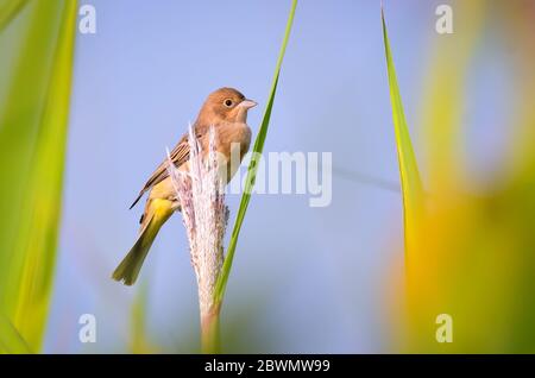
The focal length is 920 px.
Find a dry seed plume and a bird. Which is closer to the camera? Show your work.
Dry seed plume: pixel (203, 215), depth ~ 52.4 cm
Bird: pixel (159, 182), depth ~ 64.2 cm
Depths: 52.4 < 64.2
Closer: dry seed plume
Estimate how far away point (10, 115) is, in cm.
58.9
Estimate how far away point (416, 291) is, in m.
0.603
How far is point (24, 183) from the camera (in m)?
0.584
